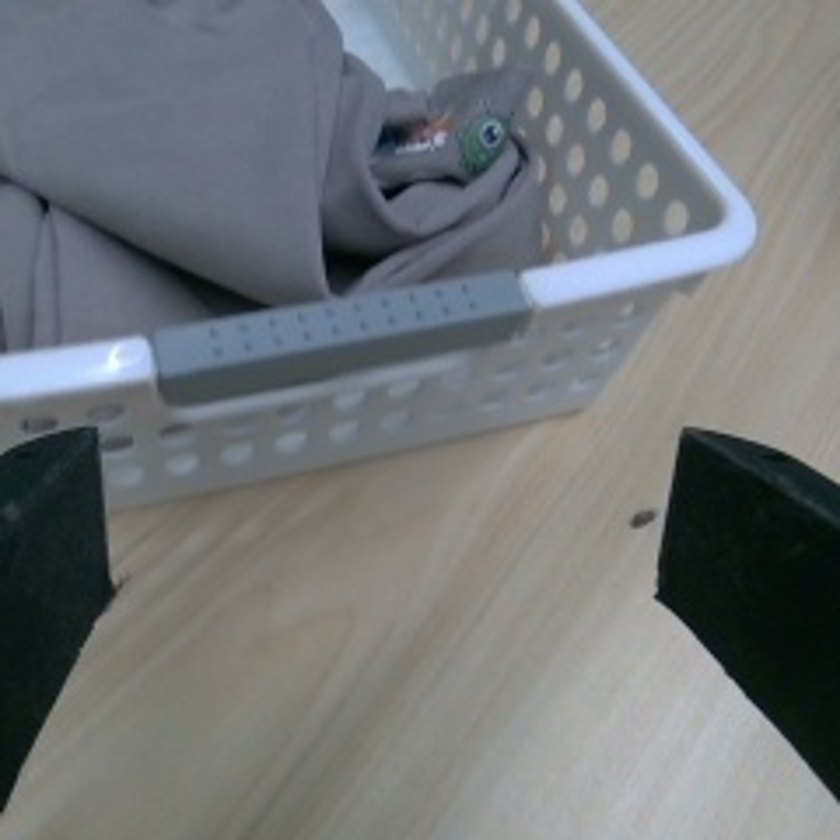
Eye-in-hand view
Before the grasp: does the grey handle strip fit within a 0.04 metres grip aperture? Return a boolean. True
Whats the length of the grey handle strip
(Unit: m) Around 0.08 metres
